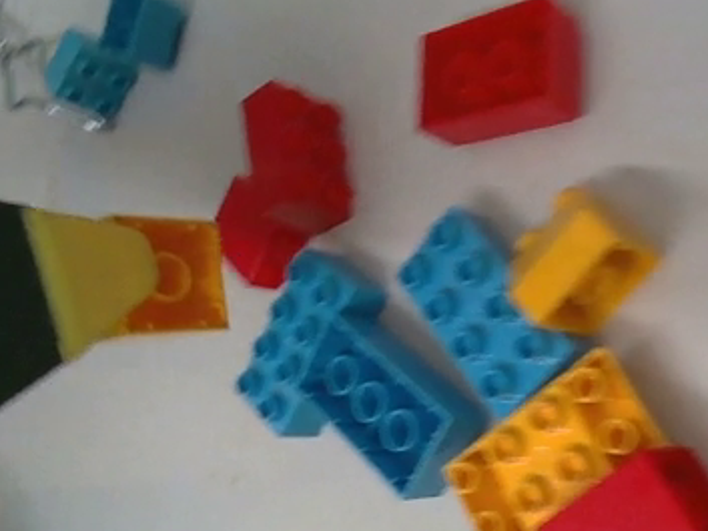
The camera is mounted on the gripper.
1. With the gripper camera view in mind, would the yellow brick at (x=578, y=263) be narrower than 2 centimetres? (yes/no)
no
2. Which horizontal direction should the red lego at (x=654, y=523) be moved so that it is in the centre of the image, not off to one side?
left
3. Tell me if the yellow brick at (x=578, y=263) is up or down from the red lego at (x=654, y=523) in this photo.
up
